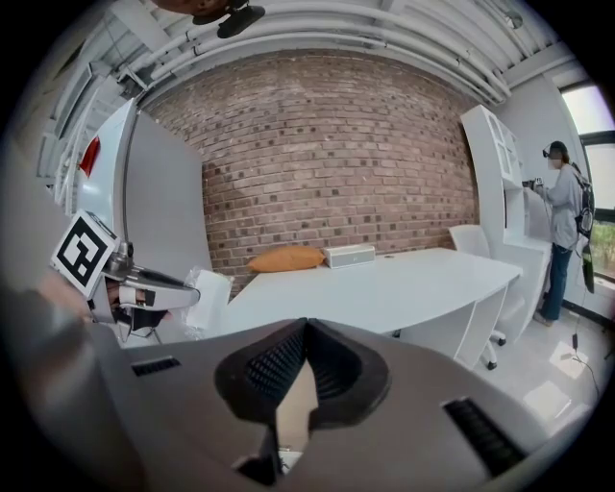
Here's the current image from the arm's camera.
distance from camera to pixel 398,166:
79 centimetres
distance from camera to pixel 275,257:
69 centimetres
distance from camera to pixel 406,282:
45 centimetres
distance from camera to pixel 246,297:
47 centimetres
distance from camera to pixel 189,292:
16 centimetres
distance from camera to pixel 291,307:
40 centimetres
